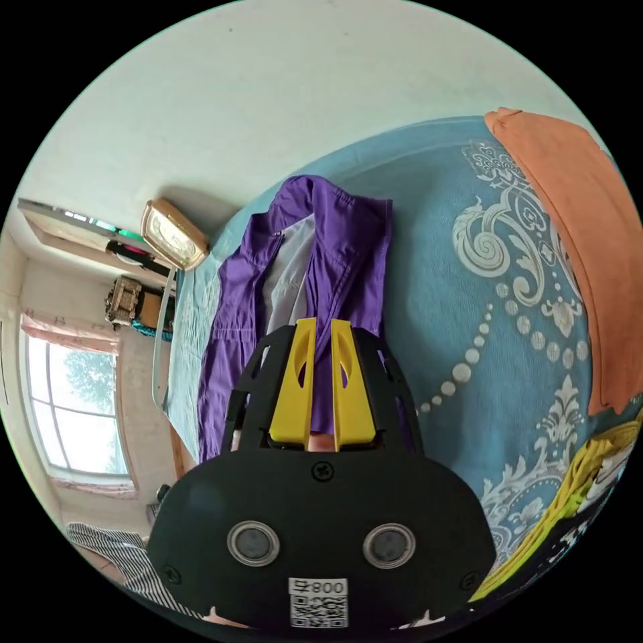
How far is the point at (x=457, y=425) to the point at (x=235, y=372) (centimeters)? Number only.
34.8
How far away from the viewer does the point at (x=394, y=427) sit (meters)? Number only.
0.060
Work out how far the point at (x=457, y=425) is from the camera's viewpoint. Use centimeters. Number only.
12.6
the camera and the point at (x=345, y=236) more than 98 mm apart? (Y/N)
Y
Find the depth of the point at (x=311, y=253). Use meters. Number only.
0.236
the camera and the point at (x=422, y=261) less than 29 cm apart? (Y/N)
Y
